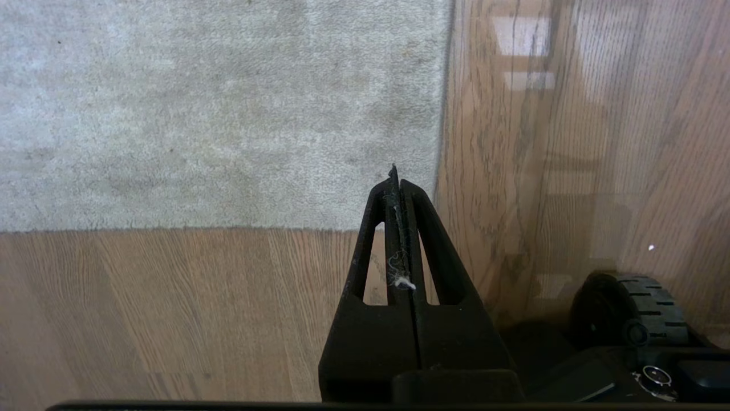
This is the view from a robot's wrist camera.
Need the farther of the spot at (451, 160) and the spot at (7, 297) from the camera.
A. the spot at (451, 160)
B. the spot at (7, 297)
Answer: B. the spot at (7, 297)
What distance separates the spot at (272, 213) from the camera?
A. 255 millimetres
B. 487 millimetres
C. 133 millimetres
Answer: B. 487 millimetres
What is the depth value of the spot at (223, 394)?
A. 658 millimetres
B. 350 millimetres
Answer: A. 658 millimetres
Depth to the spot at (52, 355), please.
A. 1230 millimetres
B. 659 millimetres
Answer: B. 659 millimetres
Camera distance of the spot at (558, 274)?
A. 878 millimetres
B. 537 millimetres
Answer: B. 537 millimetres
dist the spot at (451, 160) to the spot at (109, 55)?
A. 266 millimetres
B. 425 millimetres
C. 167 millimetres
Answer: B. 425 millimetres
